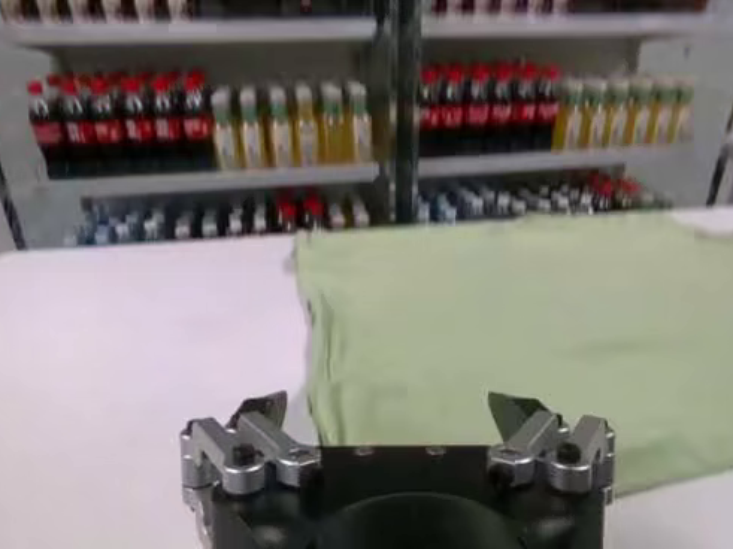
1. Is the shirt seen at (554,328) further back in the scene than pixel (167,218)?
no
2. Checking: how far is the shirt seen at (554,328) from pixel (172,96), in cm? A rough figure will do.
102 centimetres
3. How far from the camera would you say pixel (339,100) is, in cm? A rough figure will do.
119 centimetres
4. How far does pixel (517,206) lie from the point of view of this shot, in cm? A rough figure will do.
141 centimetres
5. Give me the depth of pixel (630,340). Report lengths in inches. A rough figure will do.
15 inches
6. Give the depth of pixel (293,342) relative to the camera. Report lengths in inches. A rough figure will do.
15 inches
